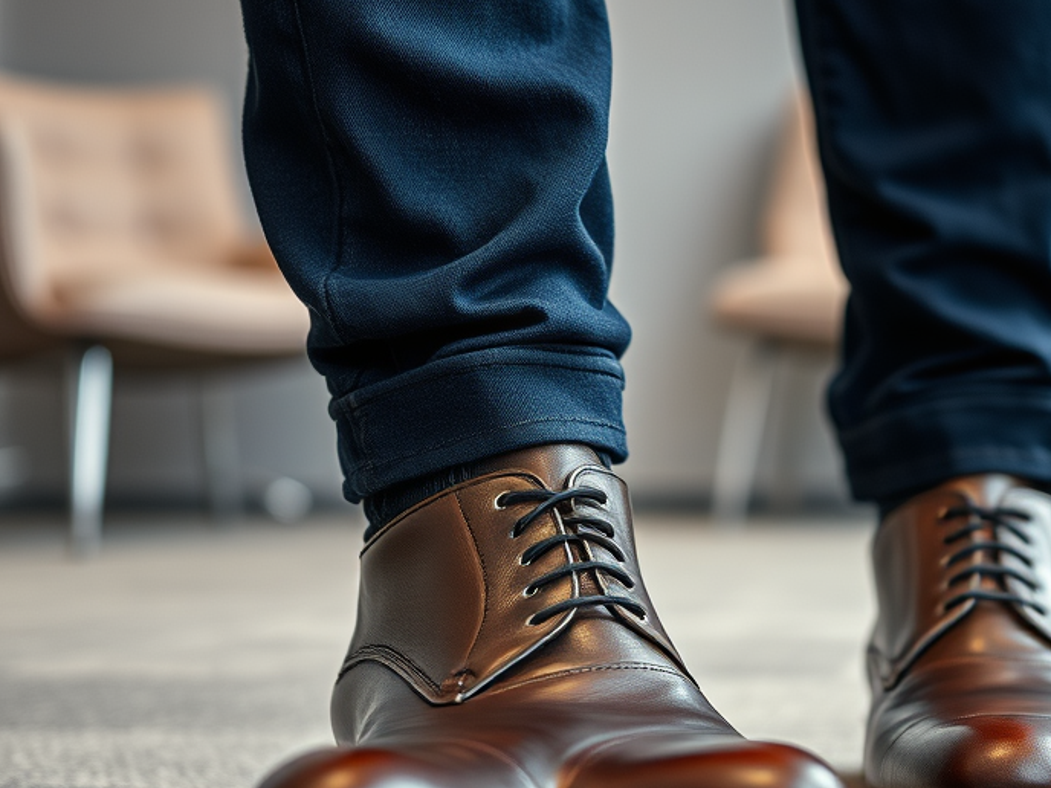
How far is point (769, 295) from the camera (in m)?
2.334
